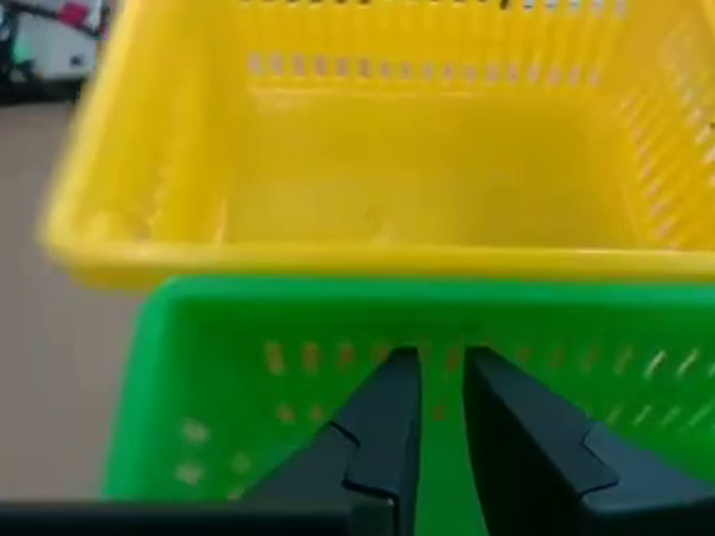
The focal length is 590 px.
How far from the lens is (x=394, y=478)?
2.45 inches

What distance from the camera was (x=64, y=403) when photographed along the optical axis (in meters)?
0.30

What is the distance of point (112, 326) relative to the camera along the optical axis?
325 millimetres

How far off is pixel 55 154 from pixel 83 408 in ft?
0.57

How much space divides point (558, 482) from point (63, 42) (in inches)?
18.09

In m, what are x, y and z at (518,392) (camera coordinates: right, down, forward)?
(0.023, 0.018, 0.084)

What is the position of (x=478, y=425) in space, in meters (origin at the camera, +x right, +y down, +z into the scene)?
(0.020, 0.026, 0.095)

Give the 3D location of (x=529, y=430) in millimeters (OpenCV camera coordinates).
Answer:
(22, 20, 73)

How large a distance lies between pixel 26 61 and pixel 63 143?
7.3 centimetres

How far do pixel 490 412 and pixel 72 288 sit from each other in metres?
0.30

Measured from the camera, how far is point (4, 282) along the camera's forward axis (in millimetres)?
340

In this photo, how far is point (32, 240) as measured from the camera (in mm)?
354

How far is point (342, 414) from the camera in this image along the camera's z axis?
0.08 m

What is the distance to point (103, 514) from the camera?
0.119 feet

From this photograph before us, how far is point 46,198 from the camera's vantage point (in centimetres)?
37.0

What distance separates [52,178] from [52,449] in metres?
0.17

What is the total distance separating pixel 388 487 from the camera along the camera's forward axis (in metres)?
0.06
